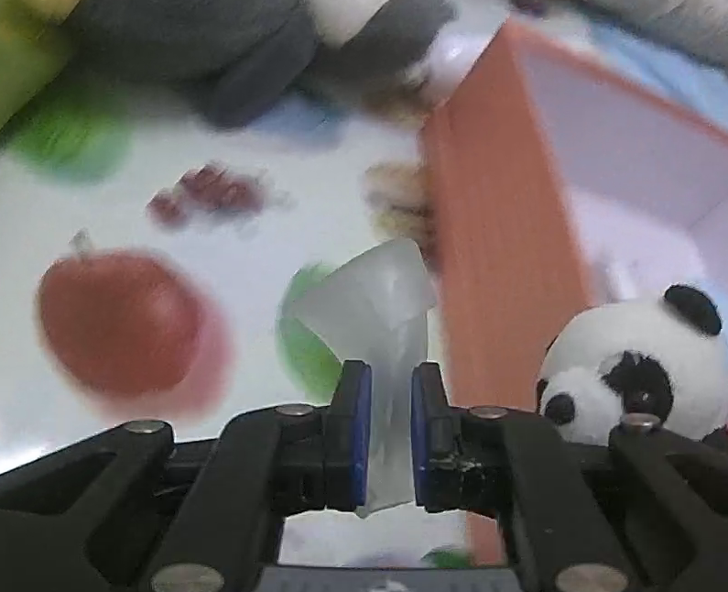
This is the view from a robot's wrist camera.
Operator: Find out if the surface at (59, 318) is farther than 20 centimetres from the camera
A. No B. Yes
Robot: B. Yes
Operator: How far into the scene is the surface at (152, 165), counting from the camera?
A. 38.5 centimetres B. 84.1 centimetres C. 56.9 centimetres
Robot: A. 38.5 centimetres
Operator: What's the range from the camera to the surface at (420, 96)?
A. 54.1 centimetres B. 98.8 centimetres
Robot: A. 54.1 centimetres
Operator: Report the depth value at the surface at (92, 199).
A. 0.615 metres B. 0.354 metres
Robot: B. 0.354 metres
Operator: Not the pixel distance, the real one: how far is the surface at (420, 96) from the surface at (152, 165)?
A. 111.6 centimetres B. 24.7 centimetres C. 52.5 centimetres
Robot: B. 24.7 centimetres
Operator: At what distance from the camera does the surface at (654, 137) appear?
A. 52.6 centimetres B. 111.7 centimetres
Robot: A. 52.6 centimetres
